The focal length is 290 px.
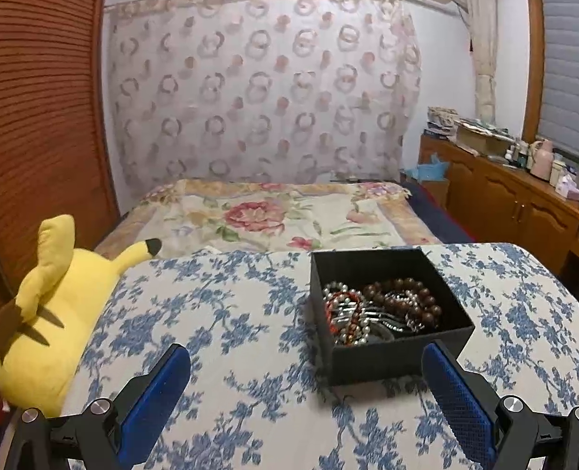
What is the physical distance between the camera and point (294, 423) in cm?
19.1

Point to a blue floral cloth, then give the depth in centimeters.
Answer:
[236, 460], 16.1 centimeters

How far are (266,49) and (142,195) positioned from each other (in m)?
1.440

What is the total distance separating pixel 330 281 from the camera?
1.035 feet

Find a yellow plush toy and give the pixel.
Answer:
(53, 301)

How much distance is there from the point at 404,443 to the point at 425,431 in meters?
0.022

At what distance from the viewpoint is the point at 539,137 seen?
1327 mm

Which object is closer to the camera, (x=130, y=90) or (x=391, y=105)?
(x=130, y=90)

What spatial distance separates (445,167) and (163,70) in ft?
6.935

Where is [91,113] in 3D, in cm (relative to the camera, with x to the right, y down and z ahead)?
(-81.7, -51.8, 90.9)

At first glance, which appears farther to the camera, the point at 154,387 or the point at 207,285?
the point at 207,285

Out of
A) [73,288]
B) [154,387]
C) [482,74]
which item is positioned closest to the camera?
[154,387]

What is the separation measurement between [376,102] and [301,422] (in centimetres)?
220.5

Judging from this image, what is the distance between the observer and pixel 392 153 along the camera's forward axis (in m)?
2.146

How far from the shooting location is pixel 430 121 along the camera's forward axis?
2052mm

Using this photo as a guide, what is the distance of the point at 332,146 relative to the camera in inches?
83.39

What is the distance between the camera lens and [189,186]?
54.15 inches

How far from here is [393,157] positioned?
7.098 ft

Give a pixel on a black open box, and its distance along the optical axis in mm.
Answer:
[393, 357], 205 mm

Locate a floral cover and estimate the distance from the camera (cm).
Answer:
(279, 220), 115.1 cm

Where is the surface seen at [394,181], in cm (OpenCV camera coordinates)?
(84.8, -45.3, 223.2)
